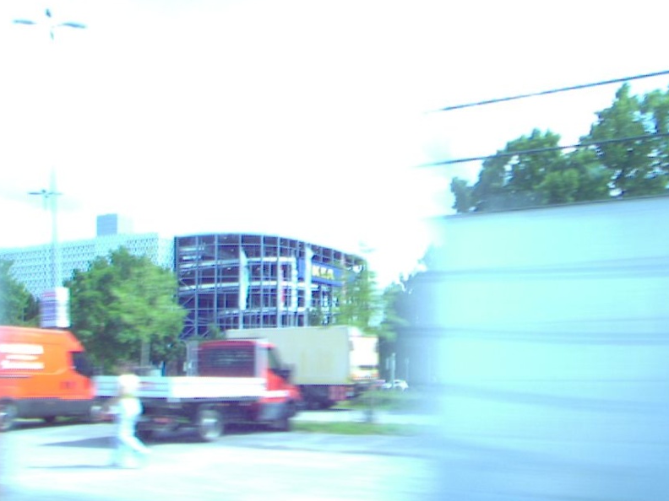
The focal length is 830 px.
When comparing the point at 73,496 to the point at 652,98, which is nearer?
the point at 652,98

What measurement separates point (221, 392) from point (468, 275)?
1526 centimetres

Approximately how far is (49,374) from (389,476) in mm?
12528

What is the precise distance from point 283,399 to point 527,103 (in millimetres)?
17871

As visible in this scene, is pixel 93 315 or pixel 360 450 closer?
pixel 360 450

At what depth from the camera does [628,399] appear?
112 inches

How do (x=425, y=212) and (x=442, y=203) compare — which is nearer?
(x=425, y=212)

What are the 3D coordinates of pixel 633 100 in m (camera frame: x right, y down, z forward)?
(1.00, -0.47, 2.98)

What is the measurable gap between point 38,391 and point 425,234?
64.6 ft

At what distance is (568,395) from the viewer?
9.66ft

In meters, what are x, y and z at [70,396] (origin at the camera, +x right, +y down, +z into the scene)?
(-7.24, 3.83, 21.97)

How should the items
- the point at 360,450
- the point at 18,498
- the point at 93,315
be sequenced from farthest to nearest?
the point at 93,315 → the point at 360,450 → the point at 18,498

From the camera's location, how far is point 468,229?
10.5ft

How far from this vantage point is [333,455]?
15188 millimetres

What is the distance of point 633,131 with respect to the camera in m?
2.97

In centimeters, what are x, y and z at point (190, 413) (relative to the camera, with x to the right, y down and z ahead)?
(-315, 344, 1772)

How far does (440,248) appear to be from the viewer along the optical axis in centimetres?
325

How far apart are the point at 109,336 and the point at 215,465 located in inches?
1426

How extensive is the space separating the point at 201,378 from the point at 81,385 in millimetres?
4385

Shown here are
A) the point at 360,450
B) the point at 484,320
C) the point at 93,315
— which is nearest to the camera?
the point at 484,320

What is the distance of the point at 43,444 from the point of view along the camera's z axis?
55.6 ft

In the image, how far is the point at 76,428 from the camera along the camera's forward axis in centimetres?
2106

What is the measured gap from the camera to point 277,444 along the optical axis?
55.3ft
